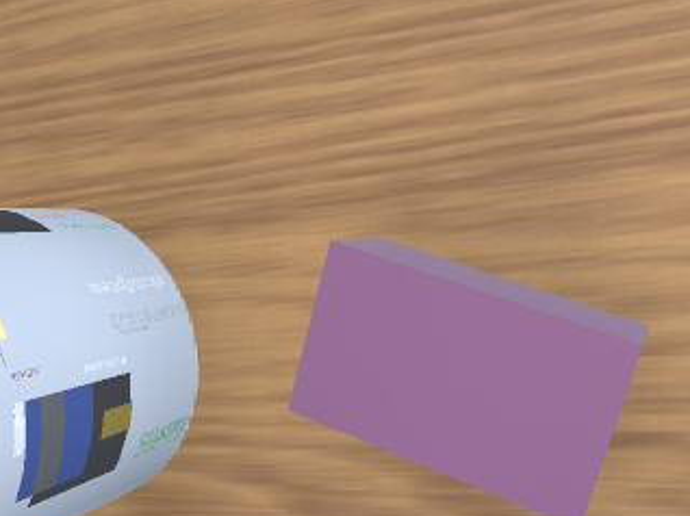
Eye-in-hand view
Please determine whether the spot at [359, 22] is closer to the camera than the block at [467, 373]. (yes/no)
No

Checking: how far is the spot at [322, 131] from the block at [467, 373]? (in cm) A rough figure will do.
7cm

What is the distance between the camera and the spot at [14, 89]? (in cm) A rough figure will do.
21cm

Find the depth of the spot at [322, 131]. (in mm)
171mm

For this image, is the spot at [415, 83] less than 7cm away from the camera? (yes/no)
No

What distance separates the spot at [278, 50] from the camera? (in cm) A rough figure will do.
18cm

